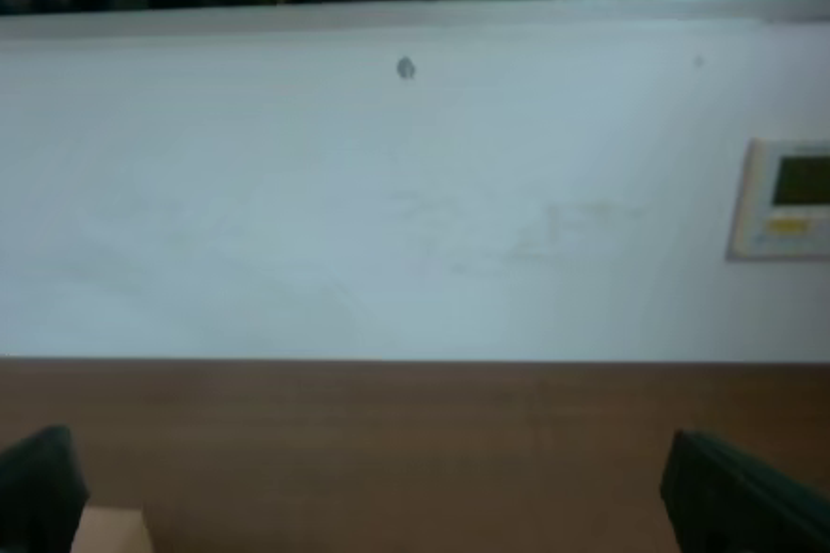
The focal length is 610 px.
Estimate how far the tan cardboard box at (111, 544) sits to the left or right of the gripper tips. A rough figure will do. 16cm left
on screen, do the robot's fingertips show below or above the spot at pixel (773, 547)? above
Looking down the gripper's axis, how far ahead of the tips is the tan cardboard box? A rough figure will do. 18cm
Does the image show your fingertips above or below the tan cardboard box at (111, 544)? above
